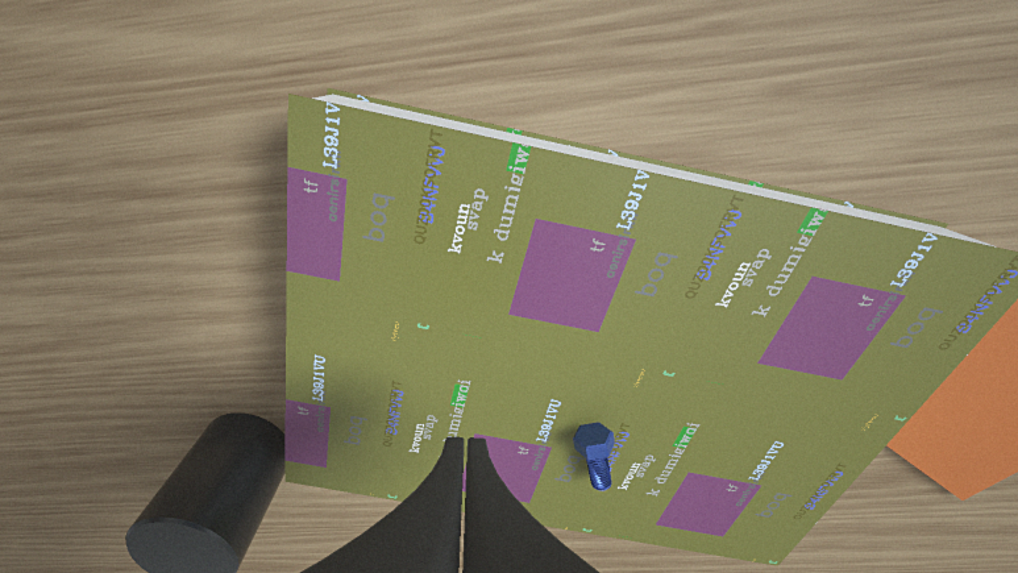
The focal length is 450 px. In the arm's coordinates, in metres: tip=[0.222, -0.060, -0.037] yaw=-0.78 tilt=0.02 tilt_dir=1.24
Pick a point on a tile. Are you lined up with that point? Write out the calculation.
Tile: at (971, 416)
Where the gripper would land: (470, 349)
Gap right in the picture ≈ 0.218 m
Gap up in the picture ≈ -0.043 m
Picture right, in the arm's axes = (cos(yaw), sin(yaw)) = (cos(-0.78), sin(-0.78)) = (0.711, -0.703)
Picture up, in the arm's axes = (-sin(yaw), cos(yaw)) = (0.703, 0.711)
Move = gap right × picture right + gap up × picture up = 0.218 × (0.711, -0.703) + (-0.043) × (0.703, 0.711) = (0.125, -0.184) m
New position = tip + move = (0.222, -0.060) + (0.125, -0.184) = (0.347, -0.244) m
Distance to move = √(0.125² + (-0.184)²) = 0.222 m
Lined up (within 0.02 m)? 0.222 ≥ 0.02, so no
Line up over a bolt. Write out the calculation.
Bolt: at (595, 451)
Where the gripper would land: (470, 349)
Gap right in the picture ≈ 0.045 m
Gap up in the picture ≈ -0.031 m
Picture right, in the arm's axes = (cos(yaw), sin(yaw)) = (cos(-0.78), sin(-0.78)) = (0.711, -0.703)
Picture up, in the arm's axes = (-sin(yaw), cos(yaw)) = (0.703, 0.711)
Move = gap right × picture right + gap up × picture up = 0.045 × (0.711, -0.703) + (-0.031) × (0.703, 0.711) = (0.010, -0.054) m
New position = tip + move = (0.222, -0.060) + (0.010, -0.054) = (0.232, -0.114) m
Distance to move = √(0.010² + (-0.054)²) = 0.055 m
Lined up already (within 0.02 m)? 0.055 ≥ 0.02, so no
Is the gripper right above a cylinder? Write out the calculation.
Cylinder: at (211, 503)
Where the gripper would land: (470, 349)
Gap right in the picture ≈ -0.099 m
Gap up in the picture ≈ -0.068 m
Picture right, in the arm's axes = (cos(yaw), sin(yaw)) = (cos(-0.78), sin(-0.78)) = (0.711, -0.703)
Picture up, in the arm's axes = (-sin(yaw), cos(yaw)) = (0.703, 0.711)
Move = gap right × picture right + gap up × picture up = -0.099 × (0.711, -0.703) + (-0.068) × (0.703, 0.711) = (-0.118, 0.021) m
New position = tip + move = (0.222, -0.060) + (-0.118, 0.021) = (0.104, -0.039) m
Distance to move = √((-0.118)² + 0.021²) = 0.120 m
Lined up (within 0.02 m)? 0.120 ≥ 0.02, so no
